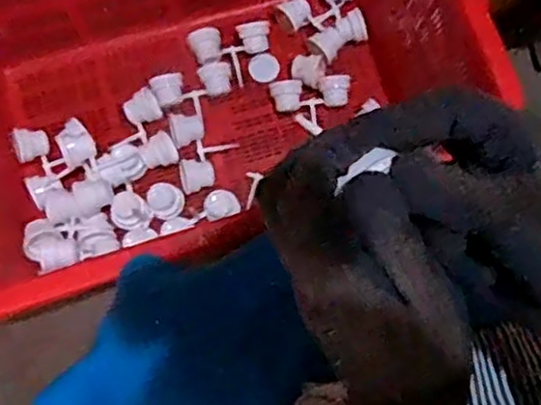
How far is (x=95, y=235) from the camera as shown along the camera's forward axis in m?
0.90

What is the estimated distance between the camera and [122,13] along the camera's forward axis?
0.95 meters

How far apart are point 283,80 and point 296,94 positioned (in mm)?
29

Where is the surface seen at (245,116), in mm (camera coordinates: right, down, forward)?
(-33, -119, 947)

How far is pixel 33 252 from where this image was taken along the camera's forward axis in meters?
0.87

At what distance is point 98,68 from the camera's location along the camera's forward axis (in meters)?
0.98

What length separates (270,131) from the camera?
944 mm

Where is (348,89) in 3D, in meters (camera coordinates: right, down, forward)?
(0.109, -0.158, 0.944)

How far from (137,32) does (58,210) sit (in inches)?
10.90

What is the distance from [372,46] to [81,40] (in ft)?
1.32

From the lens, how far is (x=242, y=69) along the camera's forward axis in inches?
38.15

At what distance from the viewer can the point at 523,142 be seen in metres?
0.29

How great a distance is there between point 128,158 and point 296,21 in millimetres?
300

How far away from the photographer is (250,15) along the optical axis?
3.280ft

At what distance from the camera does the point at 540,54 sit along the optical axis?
985 mm

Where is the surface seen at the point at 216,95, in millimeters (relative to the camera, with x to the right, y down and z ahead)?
(-72, -147, 945)
